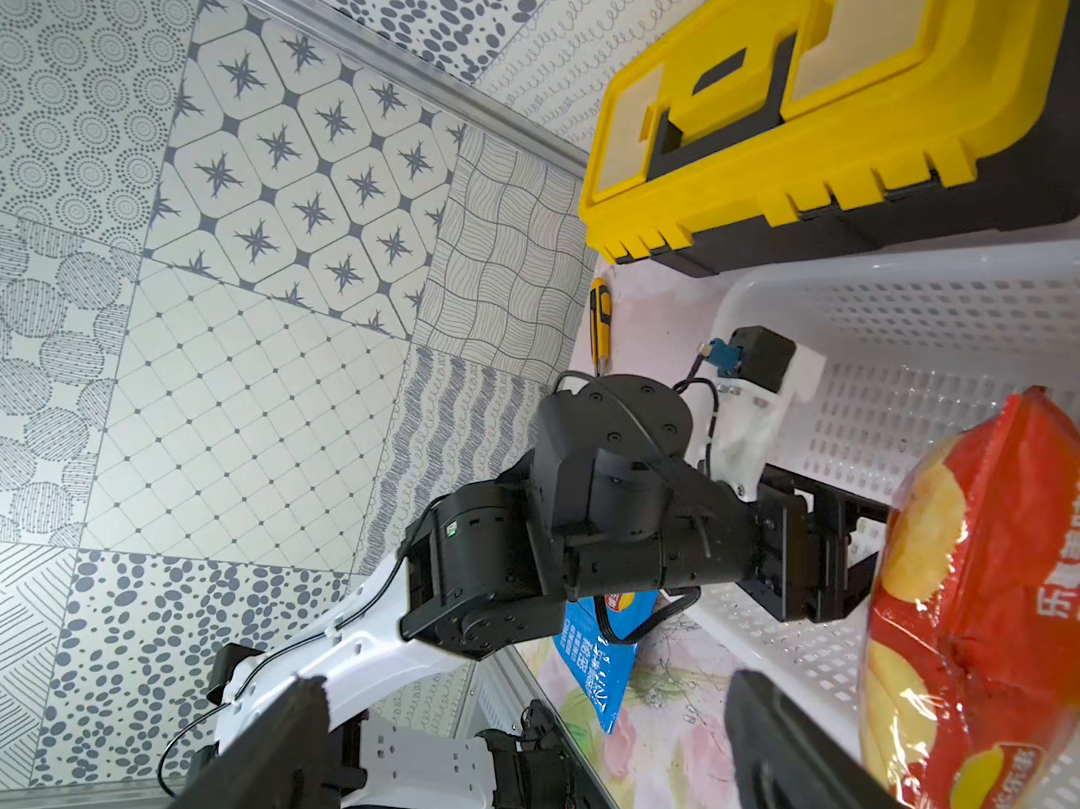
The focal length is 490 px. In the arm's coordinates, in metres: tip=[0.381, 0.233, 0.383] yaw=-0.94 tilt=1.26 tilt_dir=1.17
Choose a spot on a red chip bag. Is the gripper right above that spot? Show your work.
Red chip bag: pixel (991, 584)
Spot straight below the gripper: (939, 704)
Error right in the picture: about 0.027 m
Error up in the picture: about 0.036 m
Picture right, in the arm's axes = (cos(yaw), sin(yaw)) = (cos(-0.94), sin(-0.94)) = (0.590, -0.808)
Picture up, in the arm's axes = (-sin(yaw), cos(yaw)) = (0.808, 0.590)
Move = error right * picture right + error up * picture up = 0.027 * (0.590, -0.808) + 0.036 * (0.808, 0.590) = (0.045, -0.001) m
New position = tip + move = (0.381, 0.233) + (0.045, -0.001) = (0.426, 0.232) m
Distance to move = sqrt(0.045^2 + (-0.001)^2) = 0.045 m
Lined up (within 0.02 m)? 0.045 >= 0.02, so no
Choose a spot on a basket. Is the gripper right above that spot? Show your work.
Basket: pixel (930, 323)
Spot straight below the gripper: (939, 704)
Error right in the picture: about 0.011 m
Error up in the picture: about 0.215 m
Picture right, in the arm's axes = (cos(yaw), sin(yaw)) = (cos(-0.94), sin(-0.94)) = (0.590, -0.808)
Picture up, in the arm's axes = (-sin(yaw), cos(yaw)) = (0.808, 0.590)
Move = error right * picture right + error up * picture up = 0.011 * (0.590, -0.808) + 0.215 * (0.808, 0.590) = (0.180, 0.118) m
New position = tip + move = (0.381, 0.233) + (0.180, 0.118) = (0.561, 0.351) m
Distance to move = sqrt(0.180^2 + 0.118^2) = 0.215 m
Lined up (within 0.02 m)? 0.215 >= 0.02, so no
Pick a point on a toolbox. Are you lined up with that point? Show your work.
Toolbox: pixel (817, 126)
Spot straight below the gripper: (939, 704)
Error right in the picture: about 0.030 m, ignoring height (the point only appears left of the landing spot because of the viewpoint)
Error up in the picture: about 0.278 m
Picture right, in the arm's axes = (cos(yaw), sin(yaw)) = (cos(-0.94), sin(-0.94)) = (0.590, -0.808)
Picture up, in the arm's axes = (-sin(yaw), cos(yaw)) = (0.808, 0.590)
Move = error right * picture right + error up * picture up = 0.030 * (0.590, -0.808) + 0.278 * (0.808, 0.590) = (0.242, 0.140) m
New position = tip + move = (0.381, 0.233) + (0.242, 0.140) = (0.623, 0.373) m
Distance to move = sqrt(0.242^2 + 0.140^2) = 0.280 m
Lined up (within 0.02 m)? 0.280 >= 0.02, so no
